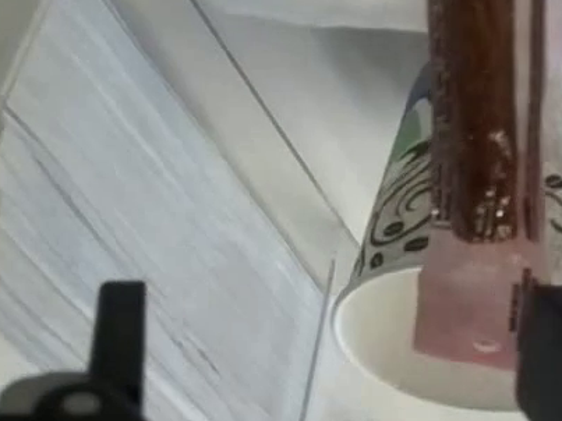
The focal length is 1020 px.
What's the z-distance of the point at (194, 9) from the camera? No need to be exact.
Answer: About 39 cm.
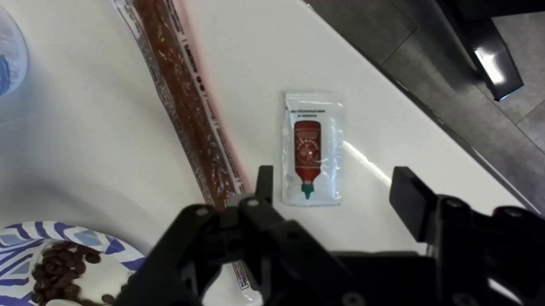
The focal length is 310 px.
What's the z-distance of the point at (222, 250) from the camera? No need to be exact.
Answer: About 12 cm.
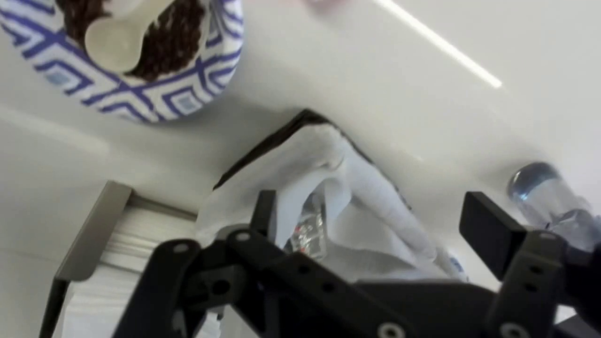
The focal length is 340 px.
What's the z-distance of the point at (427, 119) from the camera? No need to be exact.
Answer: About 32 cm.
